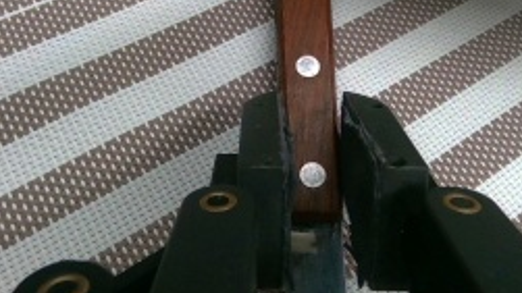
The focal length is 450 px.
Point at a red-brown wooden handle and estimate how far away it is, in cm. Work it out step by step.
Pixel: (304, 23)
Opposite edges: (280, 57), (332, 54)
Apparent size = √((332 - 280)² + (57 - 54)²) = 52 px
Physical size ≈ 1.2 cm
Depth = focal length · physical size / apparent size = 450 · 1.2 / 52 = 10.4 cm
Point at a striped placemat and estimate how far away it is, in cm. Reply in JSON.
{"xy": [53, 52], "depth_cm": 11.8}
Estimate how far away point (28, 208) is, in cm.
10.2
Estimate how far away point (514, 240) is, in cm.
6.0
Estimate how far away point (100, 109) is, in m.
0.113
